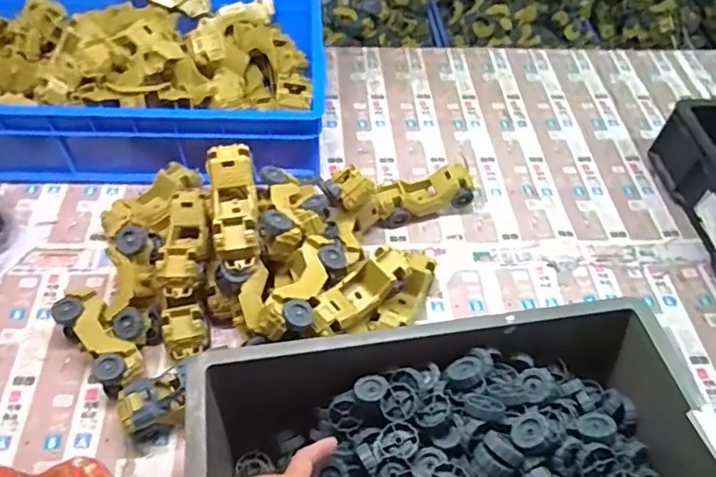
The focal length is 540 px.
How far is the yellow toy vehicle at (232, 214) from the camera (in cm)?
70.9
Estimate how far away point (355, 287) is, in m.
0.70
